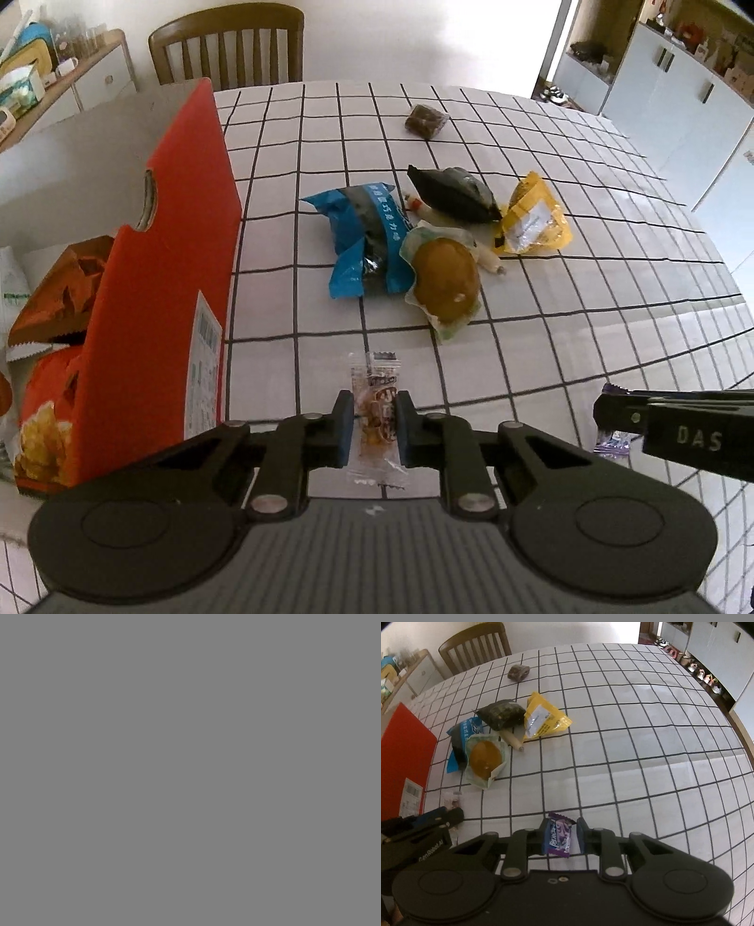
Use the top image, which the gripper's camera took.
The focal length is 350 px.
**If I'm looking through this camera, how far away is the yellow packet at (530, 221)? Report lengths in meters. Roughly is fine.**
That's 0.20 m.

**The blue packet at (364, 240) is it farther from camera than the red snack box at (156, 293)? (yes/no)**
Yes

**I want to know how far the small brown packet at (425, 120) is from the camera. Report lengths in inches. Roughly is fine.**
I'd say 11 in.

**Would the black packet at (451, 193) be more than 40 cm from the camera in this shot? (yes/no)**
No

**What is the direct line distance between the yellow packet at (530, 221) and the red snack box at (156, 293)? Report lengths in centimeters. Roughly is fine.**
About 20 cm.

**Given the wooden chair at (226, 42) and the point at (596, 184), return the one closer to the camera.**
The point at (596, 184), I think.

